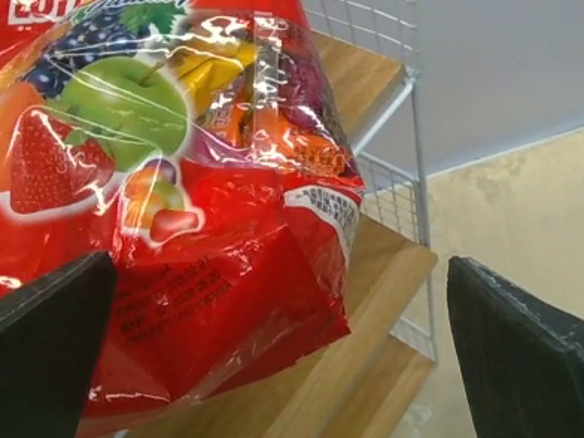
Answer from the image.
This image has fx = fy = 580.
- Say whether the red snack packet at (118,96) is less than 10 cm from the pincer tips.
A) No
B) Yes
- B
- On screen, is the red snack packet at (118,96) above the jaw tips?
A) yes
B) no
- A
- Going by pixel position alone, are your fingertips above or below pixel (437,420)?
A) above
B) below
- A
